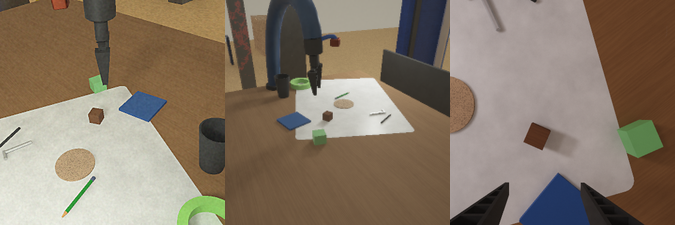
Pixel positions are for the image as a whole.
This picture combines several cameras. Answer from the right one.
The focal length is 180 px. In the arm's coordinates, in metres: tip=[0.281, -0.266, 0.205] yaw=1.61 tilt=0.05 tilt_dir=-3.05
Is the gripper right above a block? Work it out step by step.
Block: at (640, 138)
Going straight down, the gripper lands at: (545, 158)
Offset right in the picture ~ 0.132 m
Offset up in the picture ~ 0.037 m
Picture right, in the arm's axes = (cos(yaw), sin(yaw)) = (cos(1.61), sin(1.61)) = (-0.039, 0.999)
Picture up, in the arm's axes = (-sin(yaw), cos(yaw)) = (-0.999, -0.039)
Move = offset right * picture right + offset up * picture up = 0.132 * (-0.039, 0.999) + 0.037 * (-0.999, -0.039) = (-0.042, 0.130) m
Target = tip + move = (0.281, -0.266) + (-0.042, 0.130) = (0.239, -0.136) m
Distance to move = sqrt((-0.042)**2 + 0.130**2) = 0.137 m
Lined up (within 0.02 m)? 0.137 >= 0.02, so no
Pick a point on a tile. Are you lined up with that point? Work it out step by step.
Tile: at (559, 217)
Going straight down, the gripper lands at: (545, 158)
Offset right in the picture ~ 0.021 m
Offset up in the picture ~ -0.089 m
Picture right, in the arm's axes = (cos(yaw), sin(yaw)) = (cos(1.61), sin(1.61)) = (-0.039, 0.999)
Picture up, in the arm's axes = (-sin(yaw), cos(yaw)) = (-0.999, -0.039)
Move = offset right * picture right + offset up * picture up = 0.021 * (-0.039, 0.999) + (-0.089) * (-0.999, -0.039) = (0.088, 0.024) m
Target = tip + move = (0.281, -0.266) + (0.088, 0.024) = (0.369, -0.242) m
Distance to move = sqrt(0.088**2 + 0.024**2) = 0.091 m
Lined up (within 0.02 m)? 0.091 >= 0.02, so no
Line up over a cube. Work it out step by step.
Cube: at (537, 136)
Going straight down, the gripper lands at: (545, 158)
Offset right in the picture ~ -0.012 m
Offset up in the picture ~ 0.037 m
Picture right, in the arm's axes = (cos(yaw), sin(yaw)) = (cos(1.61), sin(1.61)) = (-0.039, 0.999)
Picture up, in the arm's axes = (-sin(yaw), cos(yaw)) = (-0.999, -0.039)
Move = offset right * picture right + offset up * picture up = -0.012 * (-0.039, 0.999) + 0.037 * (-0.999, -0.039) = (-0.036, -0.013) m
Target = tip + move = (0.281, -0.266) + (-0.036, -0.013) = (0.245, -0.279) m
Distance to move = sqrt((-0.036)**2 + (-0.013)**2) = 0.038 m
Lined up already (within 0.02 m)? 0.038 >= 0.02, so no
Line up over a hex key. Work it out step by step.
Hex key: at (486, 4)
Going straight down, the gripper lands at: (545, 158)
Offset right in the picture ~ -0.092 m
Offset up in the picture ~ 0.237 m
Picture right, in the arm's axes = (cos(yaw), sin(yaw)) = (cos(1.61), sin(1.61)) = (-0.039, 0.999)
Picture up, in the arm's axes = (-sin(yaw), cos(yaw)) = (-0.999, -0.039)
Move = offset right * picture right + offset up * picture up = -0.092 * (-0.039, 0.999) + 0.237 * (-0.999, -0.039) = (-0.233, -0.101) m
Target = tip + move = (0.281, -0.266) + (-0.233, -0.101) = (0.048, -0.367) m
Distance to move = sqrt((-0.233)**2 + (-0.101)**2) = 0.254 m
Lined up already (within 0.02 m)? 0.254 >= 0.02, so no
